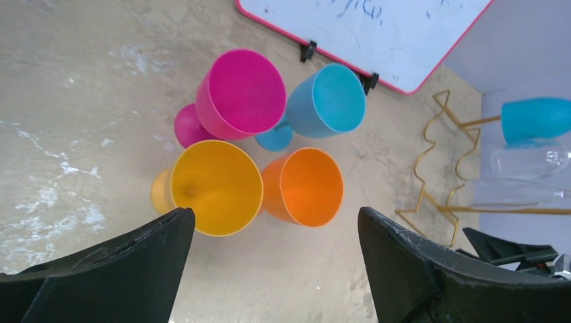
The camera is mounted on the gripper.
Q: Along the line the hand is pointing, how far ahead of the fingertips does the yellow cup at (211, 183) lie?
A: 12.9 centimeters.
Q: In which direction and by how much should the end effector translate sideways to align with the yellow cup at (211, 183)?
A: 8.4 centimeters left.
